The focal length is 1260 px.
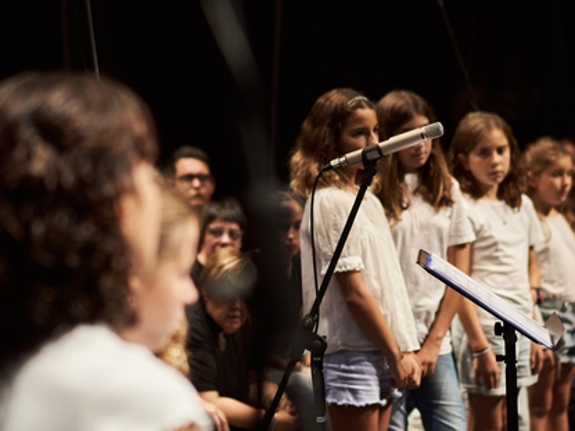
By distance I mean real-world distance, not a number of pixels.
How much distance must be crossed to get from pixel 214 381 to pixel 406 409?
0.77 m

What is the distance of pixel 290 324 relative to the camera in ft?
8.87

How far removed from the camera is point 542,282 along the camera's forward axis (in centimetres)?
576

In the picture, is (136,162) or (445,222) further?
(445,222)

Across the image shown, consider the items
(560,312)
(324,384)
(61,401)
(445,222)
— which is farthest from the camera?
(560,312)

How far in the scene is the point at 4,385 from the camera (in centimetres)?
136

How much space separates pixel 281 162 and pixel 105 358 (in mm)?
5303

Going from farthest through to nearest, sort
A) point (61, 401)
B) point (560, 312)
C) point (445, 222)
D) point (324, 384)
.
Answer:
1. point (560, 312)
2. point (445, 222)
3. point (324, 384)
4. point (61, 401)

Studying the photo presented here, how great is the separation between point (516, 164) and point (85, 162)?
3963 millimetres

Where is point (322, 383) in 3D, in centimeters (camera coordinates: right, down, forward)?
(10, 46, 348)

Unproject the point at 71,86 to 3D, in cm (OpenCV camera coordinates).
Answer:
(-24, -14, 141)

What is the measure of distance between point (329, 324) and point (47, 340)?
2.70 metres

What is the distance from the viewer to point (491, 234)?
195 inches

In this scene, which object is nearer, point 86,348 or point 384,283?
point 86,348

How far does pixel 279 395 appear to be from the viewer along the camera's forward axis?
310 centimetres

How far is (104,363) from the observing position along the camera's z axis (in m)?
1.32

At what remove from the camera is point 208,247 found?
5066 mm

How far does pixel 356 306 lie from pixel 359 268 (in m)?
0.13

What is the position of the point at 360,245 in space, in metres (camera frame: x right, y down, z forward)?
(0.23, 0.10, 3.94)

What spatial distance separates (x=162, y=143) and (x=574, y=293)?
2928 millimetres

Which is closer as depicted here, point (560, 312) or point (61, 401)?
point (61, 401)

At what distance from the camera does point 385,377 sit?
4.05m

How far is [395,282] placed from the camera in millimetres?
4066
